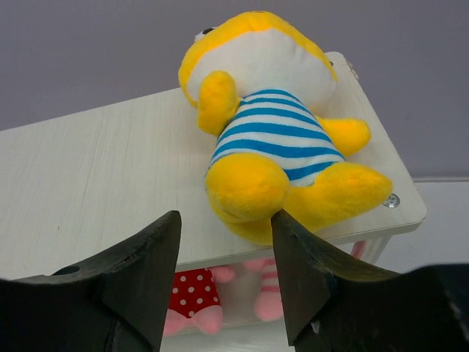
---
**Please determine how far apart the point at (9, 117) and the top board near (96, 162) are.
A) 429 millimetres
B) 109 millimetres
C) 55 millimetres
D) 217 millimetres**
A) 429 millimetres

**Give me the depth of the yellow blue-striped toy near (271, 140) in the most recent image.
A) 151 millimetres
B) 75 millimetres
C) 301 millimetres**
A) 151 millimetres

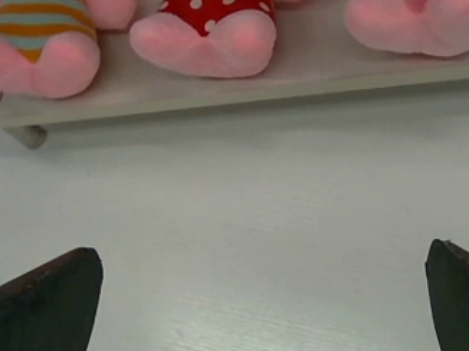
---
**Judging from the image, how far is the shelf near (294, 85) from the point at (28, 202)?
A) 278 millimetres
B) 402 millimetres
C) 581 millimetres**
A) 278 millimetres

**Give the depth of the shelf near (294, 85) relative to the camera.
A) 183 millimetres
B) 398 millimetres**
B) 398 millimetres

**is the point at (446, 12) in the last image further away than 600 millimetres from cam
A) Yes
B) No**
B) No

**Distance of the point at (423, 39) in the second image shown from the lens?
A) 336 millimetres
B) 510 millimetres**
A) 336 millimetres

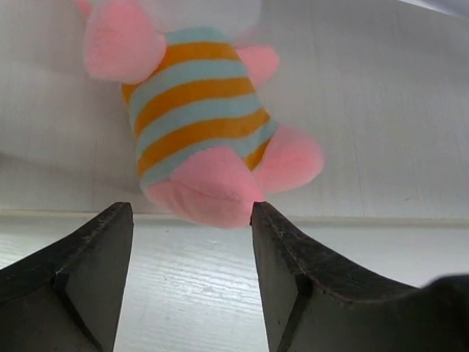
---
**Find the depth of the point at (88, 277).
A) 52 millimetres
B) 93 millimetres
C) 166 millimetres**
B) 93 millimetres

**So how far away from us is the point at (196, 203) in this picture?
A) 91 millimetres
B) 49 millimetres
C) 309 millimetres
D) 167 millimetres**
D) 167 millimetres

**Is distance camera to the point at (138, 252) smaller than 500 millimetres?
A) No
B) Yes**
B) Yes

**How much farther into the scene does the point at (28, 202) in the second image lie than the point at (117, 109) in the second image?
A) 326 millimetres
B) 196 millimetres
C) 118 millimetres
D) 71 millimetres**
D) 71 millimetres

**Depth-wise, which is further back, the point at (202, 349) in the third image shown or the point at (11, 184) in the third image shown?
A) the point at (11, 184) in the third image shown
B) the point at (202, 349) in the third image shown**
B) the point at (202, 349) in the third image shown

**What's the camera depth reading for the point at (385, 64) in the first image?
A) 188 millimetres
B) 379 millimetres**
B) 379 millimetres

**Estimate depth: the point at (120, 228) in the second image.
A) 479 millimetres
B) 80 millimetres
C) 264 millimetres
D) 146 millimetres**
A) 479 millimetres

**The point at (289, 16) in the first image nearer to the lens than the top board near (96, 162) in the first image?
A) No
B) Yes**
A) No

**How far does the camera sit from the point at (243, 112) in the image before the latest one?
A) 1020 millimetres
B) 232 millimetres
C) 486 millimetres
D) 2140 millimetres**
C) 486 millimetres

